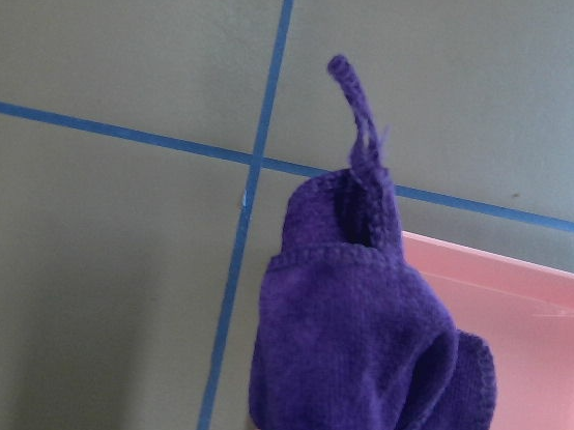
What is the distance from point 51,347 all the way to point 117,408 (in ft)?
0.245

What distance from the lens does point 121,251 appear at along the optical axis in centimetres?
41.4

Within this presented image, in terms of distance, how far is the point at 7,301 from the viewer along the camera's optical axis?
39.3 cm

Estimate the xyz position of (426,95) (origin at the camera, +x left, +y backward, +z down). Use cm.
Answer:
(-14.0, -48.4, -12.0)

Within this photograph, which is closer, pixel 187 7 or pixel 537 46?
pixel 187 7

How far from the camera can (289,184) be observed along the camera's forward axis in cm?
44.7

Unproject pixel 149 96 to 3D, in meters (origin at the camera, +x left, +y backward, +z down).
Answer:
(0.126, -0.438, -0.109)

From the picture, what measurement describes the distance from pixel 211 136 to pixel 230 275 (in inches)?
5.07

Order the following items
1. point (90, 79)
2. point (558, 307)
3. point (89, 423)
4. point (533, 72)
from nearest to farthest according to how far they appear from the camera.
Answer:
point (89, 423), point (90, 79), point (558, 307), point (533, 72)

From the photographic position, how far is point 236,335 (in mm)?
419

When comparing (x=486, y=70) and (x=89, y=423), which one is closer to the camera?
(x=89, y=423)

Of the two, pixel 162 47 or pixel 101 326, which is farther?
pixel 162 47

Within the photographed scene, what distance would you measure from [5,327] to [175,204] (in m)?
0.171

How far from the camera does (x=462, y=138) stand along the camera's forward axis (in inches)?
19.06

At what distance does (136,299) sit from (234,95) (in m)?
0.206

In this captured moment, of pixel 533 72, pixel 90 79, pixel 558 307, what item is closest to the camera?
pixel 90 79

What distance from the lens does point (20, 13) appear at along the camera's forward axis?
429 millimetres

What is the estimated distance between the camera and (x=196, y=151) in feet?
1.435

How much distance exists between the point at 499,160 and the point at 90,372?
431mm

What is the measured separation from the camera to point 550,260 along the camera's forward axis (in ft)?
1.577

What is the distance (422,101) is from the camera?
0.483 m

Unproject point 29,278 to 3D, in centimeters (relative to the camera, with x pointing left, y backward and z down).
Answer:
(21.6, -39.8, 5.3)

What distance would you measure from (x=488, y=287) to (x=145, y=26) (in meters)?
0.408
